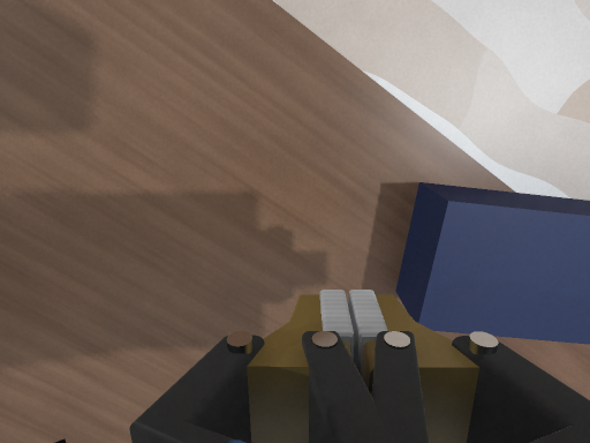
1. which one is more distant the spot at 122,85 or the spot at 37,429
spot at 37,429
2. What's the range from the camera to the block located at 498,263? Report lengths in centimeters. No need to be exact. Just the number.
11
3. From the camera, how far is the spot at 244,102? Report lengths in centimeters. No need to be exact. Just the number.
12
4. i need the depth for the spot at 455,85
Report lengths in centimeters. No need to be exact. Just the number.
12
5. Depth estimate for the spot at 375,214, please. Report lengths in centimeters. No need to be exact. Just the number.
13
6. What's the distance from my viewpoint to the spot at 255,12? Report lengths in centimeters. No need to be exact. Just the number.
11
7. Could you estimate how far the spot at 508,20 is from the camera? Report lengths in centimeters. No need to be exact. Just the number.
11
